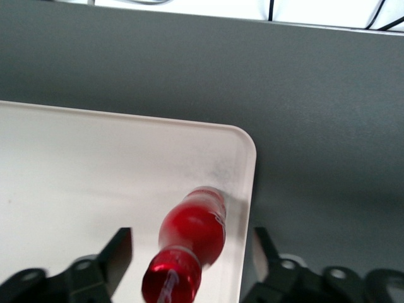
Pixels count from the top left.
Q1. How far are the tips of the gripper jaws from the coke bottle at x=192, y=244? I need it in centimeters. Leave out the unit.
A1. 0.6

